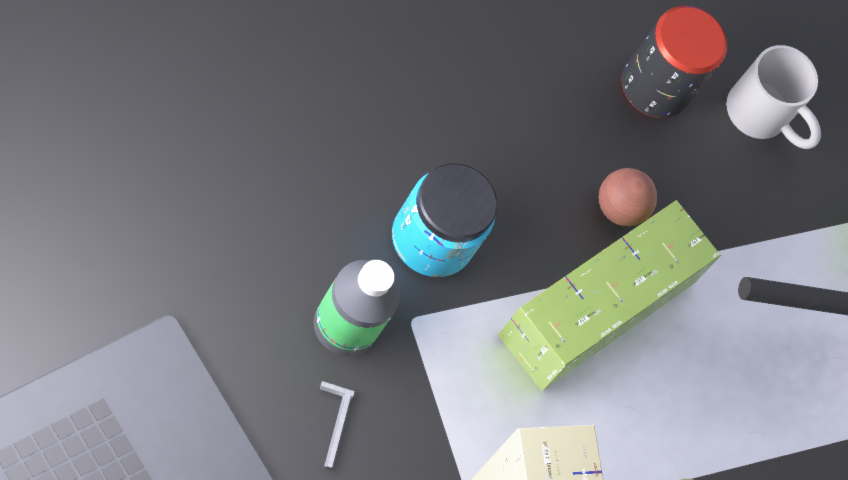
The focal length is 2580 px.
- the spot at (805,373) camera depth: 252 cm
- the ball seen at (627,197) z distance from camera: 249 cm
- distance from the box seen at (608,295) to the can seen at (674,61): 25 cm
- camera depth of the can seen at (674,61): 249 cm
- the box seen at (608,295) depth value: 242 cm
